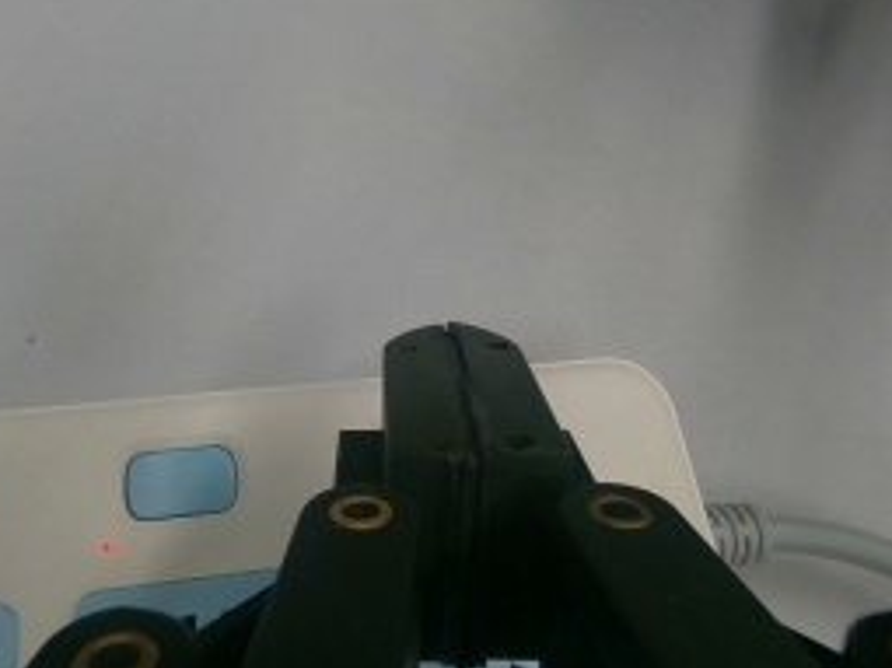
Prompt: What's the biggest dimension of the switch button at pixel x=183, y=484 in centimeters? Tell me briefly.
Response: Around 1.8 cm, longest side.

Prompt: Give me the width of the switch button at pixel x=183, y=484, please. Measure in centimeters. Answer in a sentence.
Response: I'd say 1.1 cm.

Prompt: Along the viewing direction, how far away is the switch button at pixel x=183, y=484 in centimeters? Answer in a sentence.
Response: The depth is 12.7 cm.

